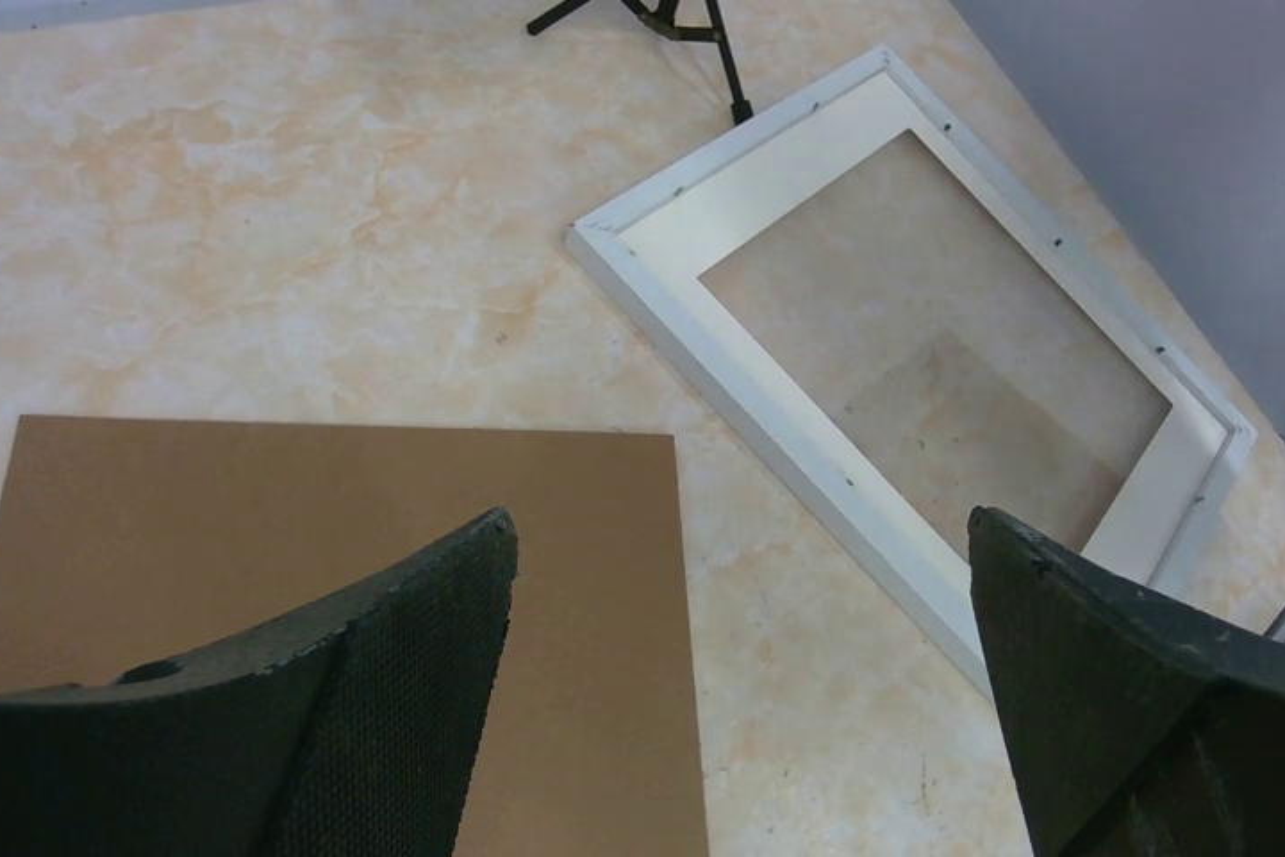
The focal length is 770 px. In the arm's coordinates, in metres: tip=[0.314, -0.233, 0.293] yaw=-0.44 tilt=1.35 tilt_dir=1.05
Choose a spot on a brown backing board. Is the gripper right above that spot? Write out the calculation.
Brown backing board: pixel (241, 518)
Going straight down, the gripper lands at: (555, 700)
Offset right in the image ≈ -0.155 m
Offset up in the image ≈ 0.074 m
Image right, in the arm's axes = (cos(yaw), sin(yaw)) = (cos(-0.44), sin(-0.44)) = (0.905, -0.426)
Image up, in the arm's axes = (-sin(yaw), cos(yaw)) = (0.426, 0.905)
Move = offset right × image right + offset up × image up = -0.155 × (0.905, -0.426) + 0.074 × (0.426, 0.905) = (-0.109, 0.133) m
Target = tip + move = (0.314, -0.233) + (-0.109, 0.133) = (0.205, -0.100) m
Distance to move = √((-0.109)² + 0.133²) = 0.172 m
Lined up (within 0.02 m)? 0.172 ≥ 0.02, so no
